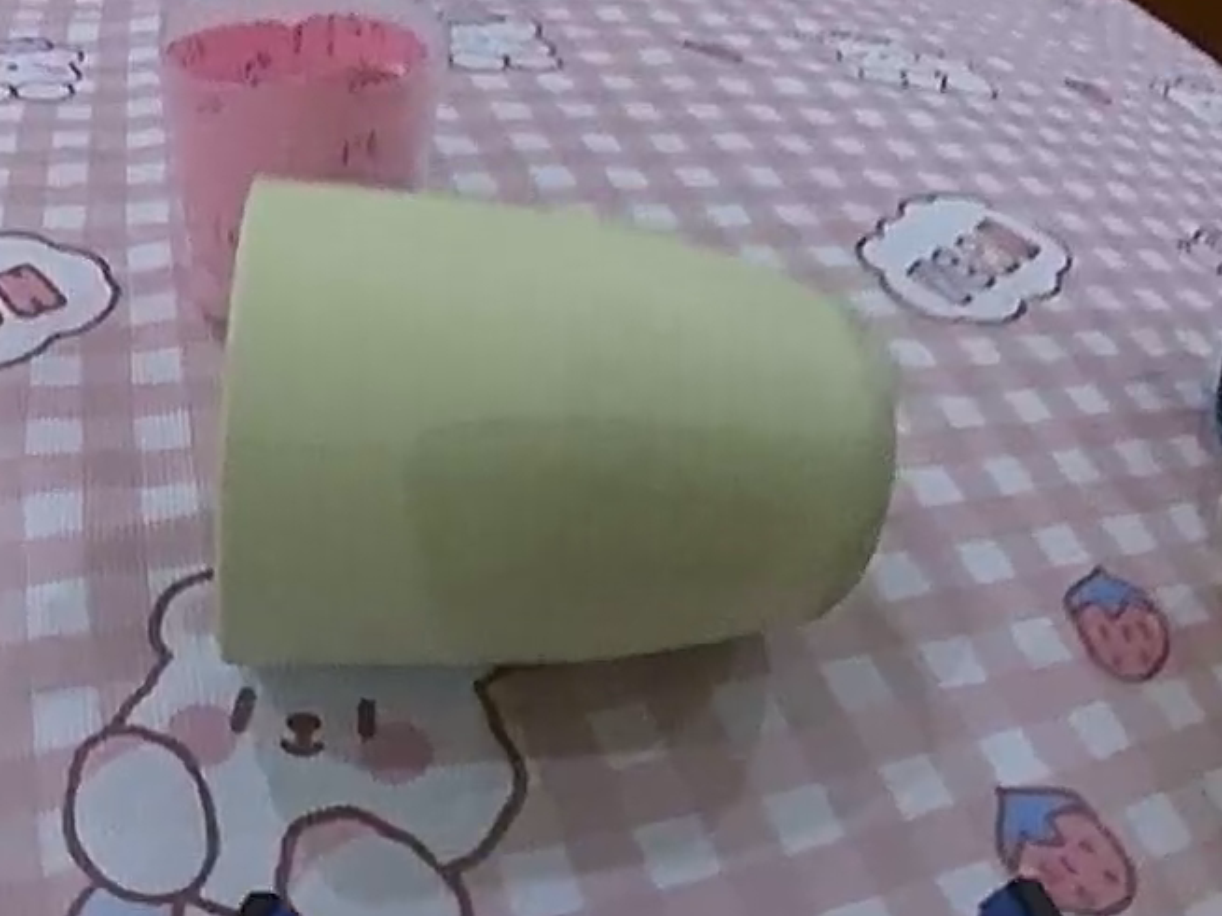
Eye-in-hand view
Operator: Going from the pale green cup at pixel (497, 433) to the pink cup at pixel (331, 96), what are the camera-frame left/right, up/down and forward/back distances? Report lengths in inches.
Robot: 1.7 in left, then 3.2 in up, then 2.3 in forward
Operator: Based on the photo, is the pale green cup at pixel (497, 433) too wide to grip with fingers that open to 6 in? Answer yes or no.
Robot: No
